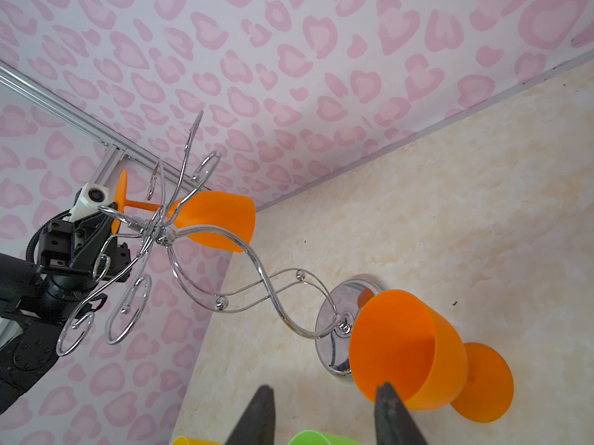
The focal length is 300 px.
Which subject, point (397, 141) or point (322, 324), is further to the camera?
point (397, 141)

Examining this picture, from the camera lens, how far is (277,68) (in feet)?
1.865

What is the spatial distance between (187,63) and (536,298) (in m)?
0.677

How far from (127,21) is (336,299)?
0.602 meters

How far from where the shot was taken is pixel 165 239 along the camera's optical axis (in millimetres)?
321

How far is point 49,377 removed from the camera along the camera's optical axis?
717 mm

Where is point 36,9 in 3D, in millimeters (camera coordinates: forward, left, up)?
(616, 483, 373)

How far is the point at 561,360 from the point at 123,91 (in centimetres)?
89.8

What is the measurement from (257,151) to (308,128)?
0.564 feet

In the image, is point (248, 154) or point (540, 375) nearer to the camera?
point (540, 375)

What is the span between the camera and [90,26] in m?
0.615

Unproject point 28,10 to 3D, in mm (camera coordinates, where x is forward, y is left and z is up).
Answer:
(626, 504, 375)

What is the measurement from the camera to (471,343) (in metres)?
0.331

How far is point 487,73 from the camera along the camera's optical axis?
460 mm

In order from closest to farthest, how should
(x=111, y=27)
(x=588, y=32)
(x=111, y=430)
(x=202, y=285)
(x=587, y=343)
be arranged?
(x=587, y=343) < (x=588, y=32) < (x=111, y=27) < (x=111, y=430) < (x=202, y=285)

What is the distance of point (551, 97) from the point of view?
0.390 metres

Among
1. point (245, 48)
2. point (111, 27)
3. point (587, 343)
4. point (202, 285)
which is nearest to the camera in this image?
point (587, 343)

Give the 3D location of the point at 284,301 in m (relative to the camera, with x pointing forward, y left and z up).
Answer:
(0.648, 0.024, -0.161)

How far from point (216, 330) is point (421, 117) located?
2.268 feet

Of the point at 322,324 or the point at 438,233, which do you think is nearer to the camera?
the point at 438,233

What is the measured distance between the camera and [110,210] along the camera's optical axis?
0.353 m

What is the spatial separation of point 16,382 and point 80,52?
0.592 meters

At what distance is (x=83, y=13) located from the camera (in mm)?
597
